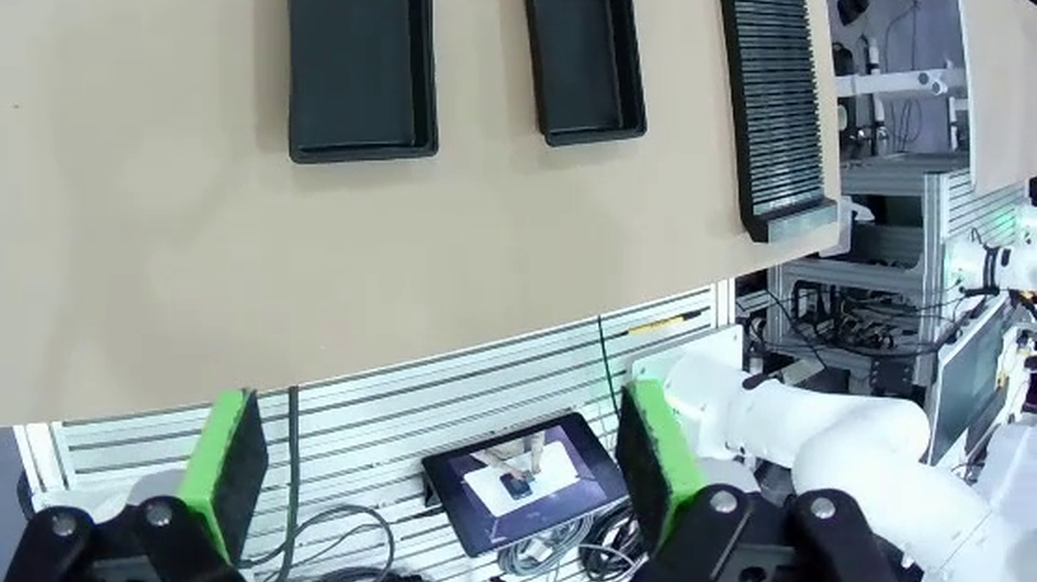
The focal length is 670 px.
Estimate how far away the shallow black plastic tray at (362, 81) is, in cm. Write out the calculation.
Physical span ≈ 12.9 cm
Edges: (292, 54), (432, 50)
Span in pixels = sqrt((432 - 292)^2 + (54 - 50)^2) = 140 px
Distance = focal length * physical span / span in pixels = 670 * 12.9 / 140 = 61.7 cm
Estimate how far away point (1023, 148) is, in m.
1.499
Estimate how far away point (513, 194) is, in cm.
68.9
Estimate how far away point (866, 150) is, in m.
2.504
